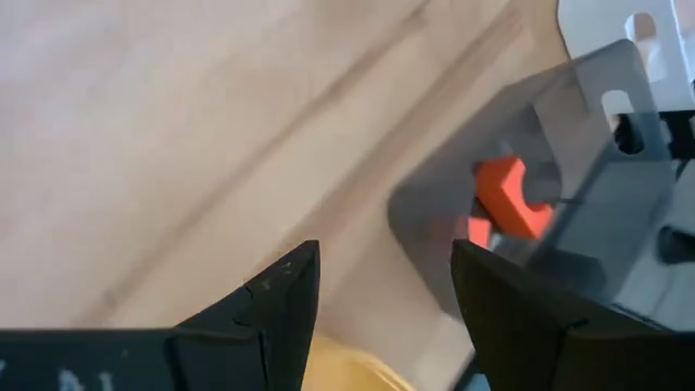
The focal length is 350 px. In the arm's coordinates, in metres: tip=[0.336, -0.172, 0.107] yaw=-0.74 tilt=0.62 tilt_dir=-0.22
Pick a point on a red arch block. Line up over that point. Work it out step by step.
Red arch block: at (522, 218)
Where the gripper would land: (274, 225)
Error right in the picture ≈ 0.169 m
Error up in the picture ≈ -0.004 m
Picture right, in the arm's axes = (cos(yaw), sin(yaw)) = (cos(-0.74), sin(-0.74)) = (0.738, -0.674)
Picture up, in the arm's axes = (-sin(yaw), cos(yaw)) = (0.674, 0.738)
Move = error right · picture right + error up · picture up = 0.169 · (0.738, -0.674) + (-0.004) · (0.674, 0.738) = (0.122, -0.117) m
Target = tip + move = (0.336, -0.172) + (0.122, -0.117) = (0.458, -0.289) m
Distance to move = √(0.122² + (-0.117)²) = 0.169 m
Lined up to begin with (within 0.02 m)? 0.169 ≥ 0.02, so no
